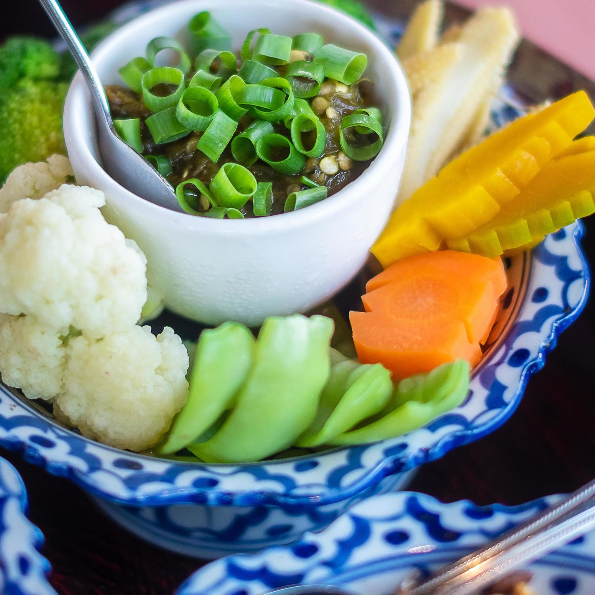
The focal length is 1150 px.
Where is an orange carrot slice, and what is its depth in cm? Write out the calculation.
Position in the image: (428, 311)
Edge pixels: (355, 348), (504, 273)
Apparent size = sqrt((504 - 355)^2 + (348 - 273)^2) = 167 px
Actual size: about 3.8 cm
Depth = focal length * actual size / apparent size = 1150 * 3.8 / 167 = 26.2 cm
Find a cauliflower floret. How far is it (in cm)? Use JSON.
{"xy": [62, 264], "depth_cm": 24.7}
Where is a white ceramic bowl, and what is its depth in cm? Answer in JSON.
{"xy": [248, 245], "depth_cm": 25.2}
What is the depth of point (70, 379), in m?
0.258
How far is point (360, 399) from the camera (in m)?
0.243
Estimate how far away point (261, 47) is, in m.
0.279
